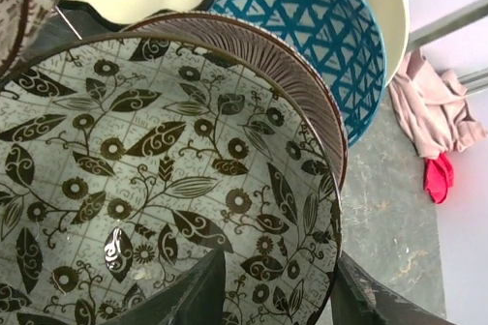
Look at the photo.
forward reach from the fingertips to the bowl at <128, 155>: 1.5 inches
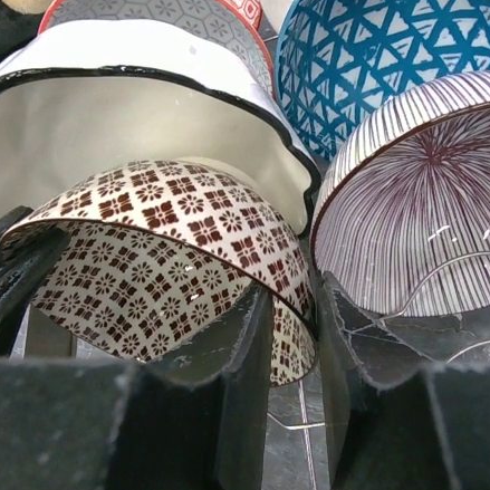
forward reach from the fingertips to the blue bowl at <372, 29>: 5.4 inches
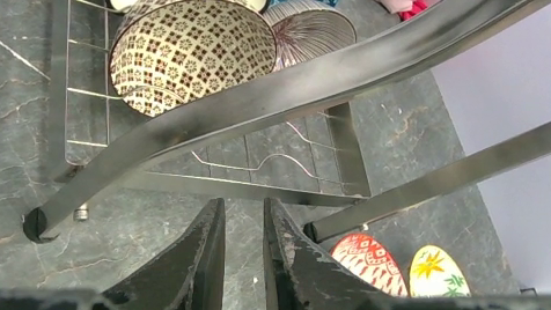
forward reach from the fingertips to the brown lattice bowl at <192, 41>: 6.7 inches
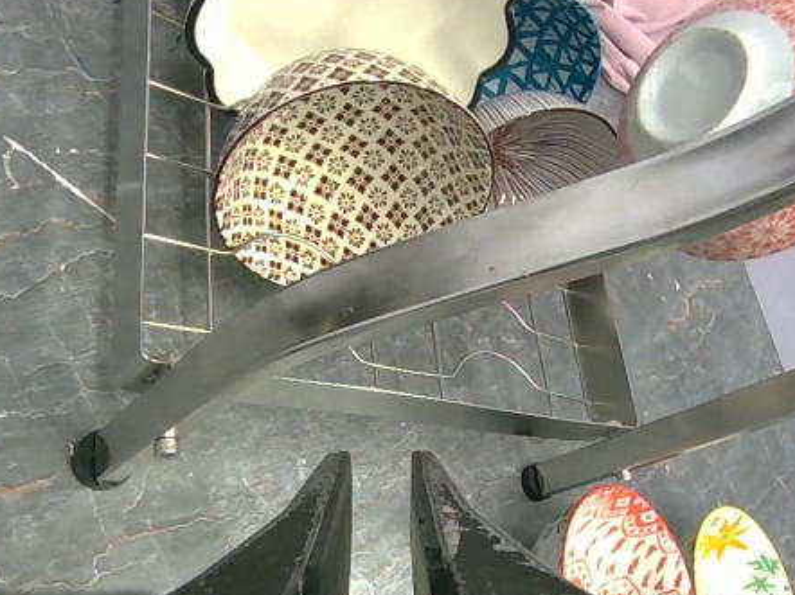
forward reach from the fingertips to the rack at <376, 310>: 1.5 inches
